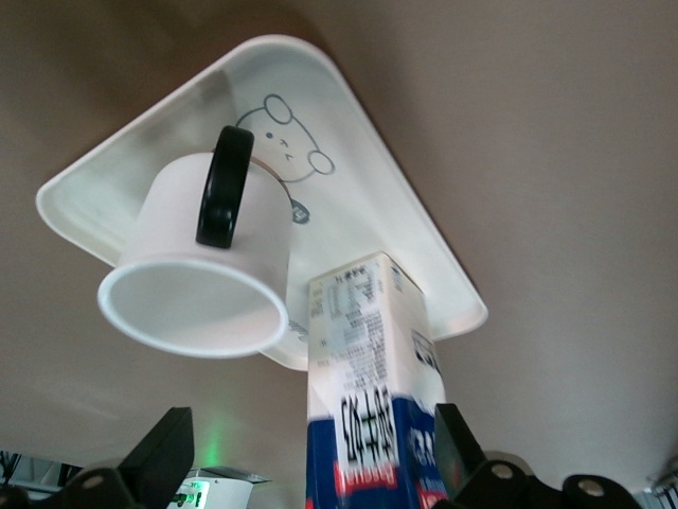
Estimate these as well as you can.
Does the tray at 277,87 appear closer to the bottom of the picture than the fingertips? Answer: No.
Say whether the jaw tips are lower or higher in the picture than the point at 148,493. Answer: The jaw tips are higher in the picture.
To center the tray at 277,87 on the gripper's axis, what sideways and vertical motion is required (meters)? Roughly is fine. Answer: The gripper should go 0.02 meters left and 0.14 meters up.
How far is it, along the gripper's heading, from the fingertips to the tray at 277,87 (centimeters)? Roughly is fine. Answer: Around 5 centimeters to go.
